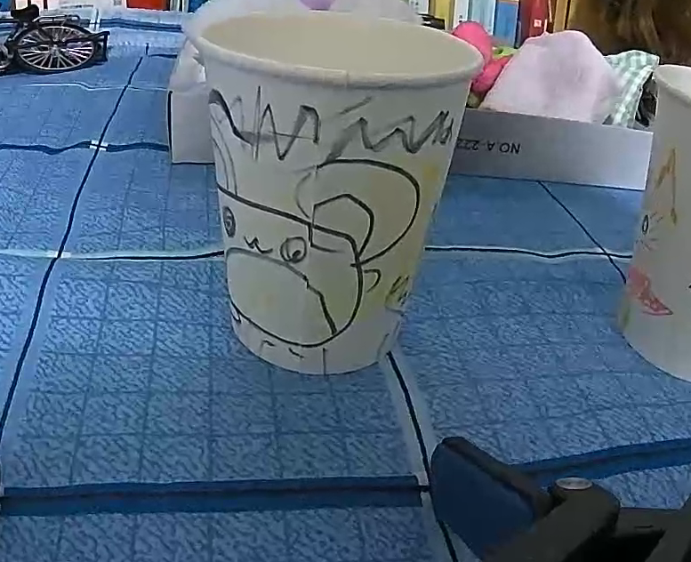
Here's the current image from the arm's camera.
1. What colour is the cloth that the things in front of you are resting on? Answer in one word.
Blue
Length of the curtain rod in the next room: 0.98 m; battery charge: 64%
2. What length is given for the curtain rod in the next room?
The curtain rod's length is given as 0.98 m.
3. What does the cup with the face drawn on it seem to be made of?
Paper
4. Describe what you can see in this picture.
A white cup with a face drawn on it in black stands on a patterned blue cloth, with part of another decorated cup to the right, a white box of soft-looking items behind, and part of a small model bicycle at the upper left.
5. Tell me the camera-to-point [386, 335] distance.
0.19 meters.
